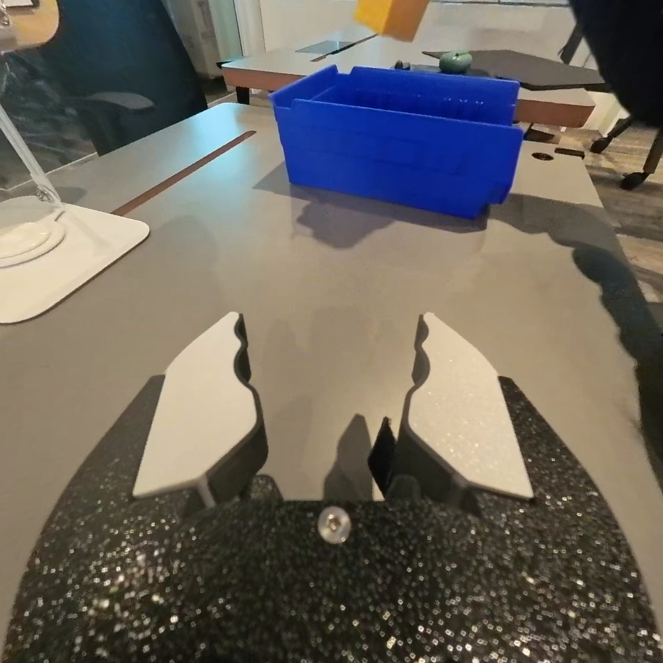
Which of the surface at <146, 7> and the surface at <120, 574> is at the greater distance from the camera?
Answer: surface at <146, 7>
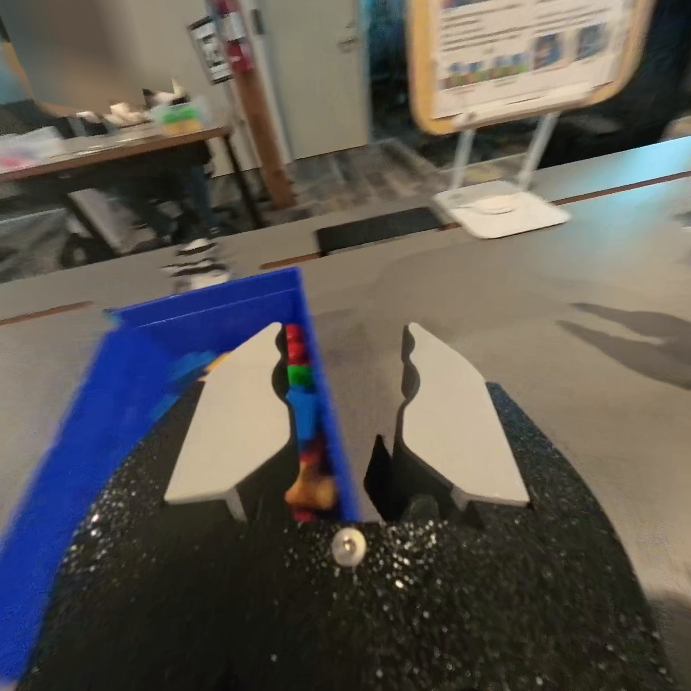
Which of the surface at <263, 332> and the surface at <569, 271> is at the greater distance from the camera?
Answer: surface at <569, 271>
